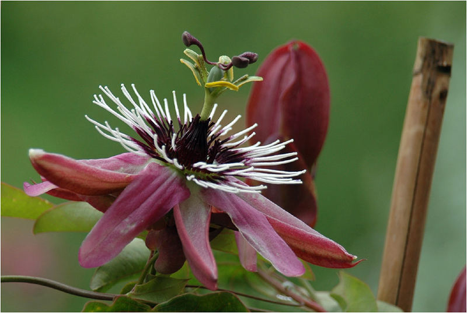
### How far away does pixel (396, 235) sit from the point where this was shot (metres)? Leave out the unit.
0.268

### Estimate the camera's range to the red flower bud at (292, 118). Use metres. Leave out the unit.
0.261

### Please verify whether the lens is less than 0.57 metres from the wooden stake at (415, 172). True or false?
True

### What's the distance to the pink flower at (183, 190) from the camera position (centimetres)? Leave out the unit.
19.5

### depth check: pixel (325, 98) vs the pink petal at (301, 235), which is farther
pixel (325, 98)

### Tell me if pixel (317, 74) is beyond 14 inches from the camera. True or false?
False

